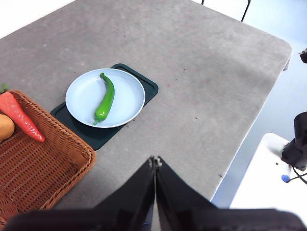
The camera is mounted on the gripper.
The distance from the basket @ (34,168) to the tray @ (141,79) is 0.36 m.
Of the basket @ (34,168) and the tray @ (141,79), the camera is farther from the tray.
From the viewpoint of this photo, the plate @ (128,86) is 0.65 m away.
